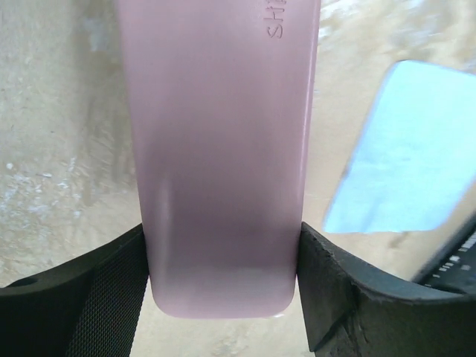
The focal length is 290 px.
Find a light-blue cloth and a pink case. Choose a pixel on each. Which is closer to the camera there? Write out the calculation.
Light-blue cloth: pixel (412, 167), depth ~ 22.6 cm
Pink case: pixel (220, 71), depth ~ 9.8 cm
Compare the depths: 9.8 < 22.6
Answer: pink case
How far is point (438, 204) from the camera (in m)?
0.261
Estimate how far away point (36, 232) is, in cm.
16.5
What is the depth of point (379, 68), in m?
0.172
